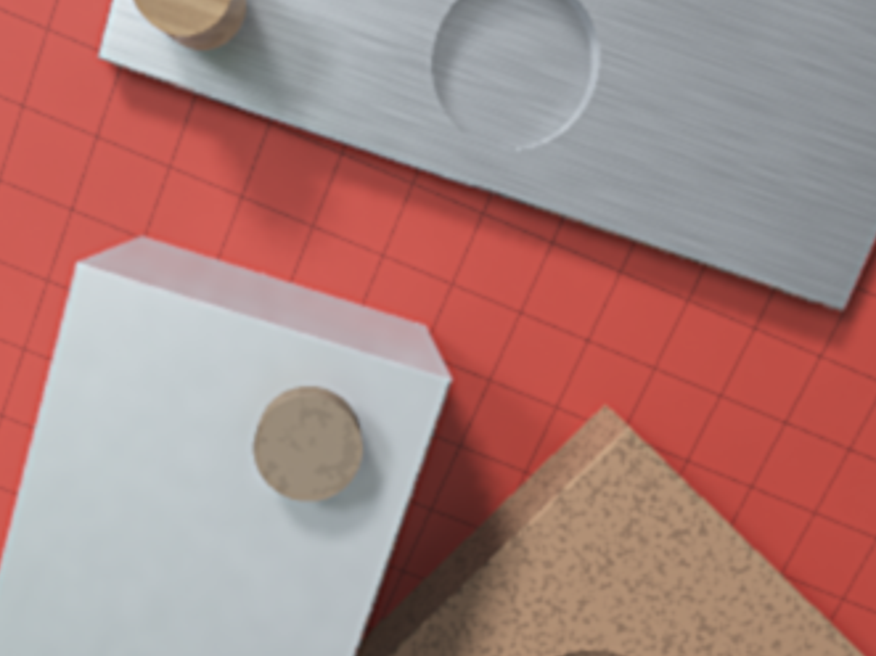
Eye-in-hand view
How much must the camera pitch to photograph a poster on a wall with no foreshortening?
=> Approximately 80 degrees.
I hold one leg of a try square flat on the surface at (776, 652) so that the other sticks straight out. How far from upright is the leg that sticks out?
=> Approximately 0 degrees.
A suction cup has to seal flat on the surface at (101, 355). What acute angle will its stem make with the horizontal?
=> Approximately 90 degrees.
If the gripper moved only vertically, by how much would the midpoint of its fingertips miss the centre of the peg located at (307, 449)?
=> Approximately 3 centimetres.
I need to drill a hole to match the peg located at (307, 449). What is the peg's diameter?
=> Approximately 2 centimetres.
